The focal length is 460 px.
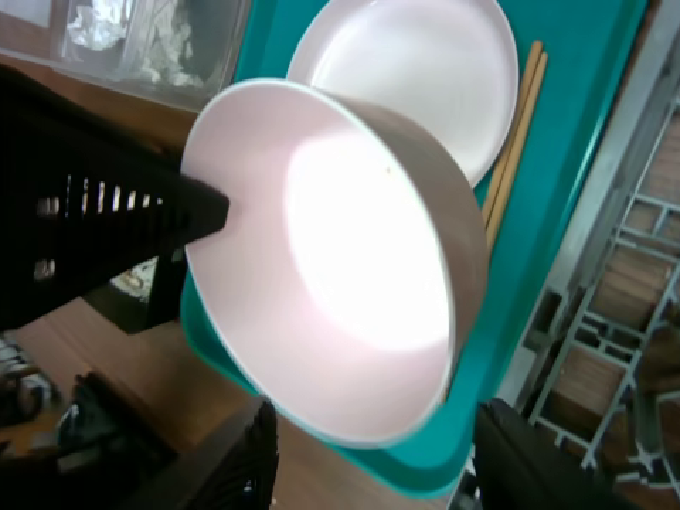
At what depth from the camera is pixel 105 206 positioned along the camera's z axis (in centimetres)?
15.5

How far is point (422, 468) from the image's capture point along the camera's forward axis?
1.082 feet

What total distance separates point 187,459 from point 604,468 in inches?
10.88

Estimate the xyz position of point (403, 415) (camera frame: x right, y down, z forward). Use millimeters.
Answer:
(21, 52, 148)

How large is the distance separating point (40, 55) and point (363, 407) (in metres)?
0.632

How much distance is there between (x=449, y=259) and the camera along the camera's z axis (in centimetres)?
11.1

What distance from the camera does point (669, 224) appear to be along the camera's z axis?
0.241 m

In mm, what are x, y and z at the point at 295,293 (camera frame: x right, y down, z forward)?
(-19, 17, 208)

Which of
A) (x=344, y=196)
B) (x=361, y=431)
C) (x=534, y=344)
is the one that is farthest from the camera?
(x=534, y=344)

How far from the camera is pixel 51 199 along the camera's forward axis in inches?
5.52

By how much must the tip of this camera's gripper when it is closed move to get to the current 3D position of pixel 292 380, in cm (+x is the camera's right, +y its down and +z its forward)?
(-2.6, 1.6, 9.2)

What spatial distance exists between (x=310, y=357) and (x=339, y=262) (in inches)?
1.62

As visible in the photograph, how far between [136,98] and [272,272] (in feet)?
1.345

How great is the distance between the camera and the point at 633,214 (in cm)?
24.9

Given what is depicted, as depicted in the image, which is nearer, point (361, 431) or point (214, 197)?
point (361, 431)

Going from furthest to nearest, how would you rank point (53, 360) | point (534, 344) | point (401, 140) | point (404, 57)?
1. point (53, 360)
2. point (404, 57)
3. point (534, 344)
4. point (401, 140)

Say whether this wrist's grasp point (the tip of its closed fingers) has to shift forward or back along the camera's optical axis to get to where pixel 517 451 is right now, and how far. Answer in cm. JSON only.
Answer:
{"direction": "back", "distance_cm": 2.6}

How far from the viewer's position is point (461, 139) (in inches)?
12.07

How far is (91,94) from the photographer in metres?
0.574

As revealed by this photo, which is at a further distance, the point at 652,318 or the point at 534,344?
the point at 652,318

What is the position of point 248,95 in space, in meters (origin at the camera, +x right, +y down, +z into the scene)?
(-0.027, -0.047, 0.138)

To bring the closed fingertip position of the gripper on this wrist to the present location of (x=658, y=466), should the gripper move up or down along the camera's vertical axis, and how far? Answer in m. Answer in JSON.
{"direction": "down", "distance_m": 0.079}

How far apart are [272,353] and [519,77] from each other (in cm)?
23.0

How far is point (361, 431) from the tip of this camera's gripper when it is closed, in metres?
0.067

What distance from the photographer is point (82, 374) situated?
59.6 cm

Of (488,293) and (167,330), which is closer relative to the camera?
(488,293)

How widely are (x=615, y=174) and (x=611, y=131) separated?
0.018 metres
